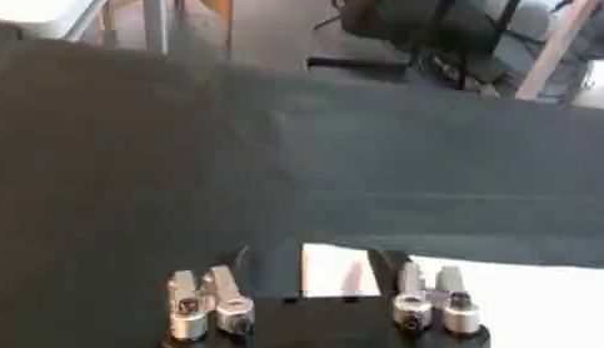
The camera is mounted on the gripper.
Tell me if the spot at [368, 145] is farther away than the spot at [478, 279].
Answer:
yes
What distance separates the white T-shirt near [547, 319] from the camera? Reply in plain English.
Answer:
0.218 metres or so.
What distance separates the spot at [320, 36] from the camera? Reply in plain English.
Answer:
The spot at [320, 36] sits about 2.021 metres away.
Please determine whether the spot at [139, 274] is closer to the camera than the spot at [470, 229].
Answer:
yes
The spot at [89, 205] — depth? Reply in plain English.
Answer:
Around 0.233 metres.
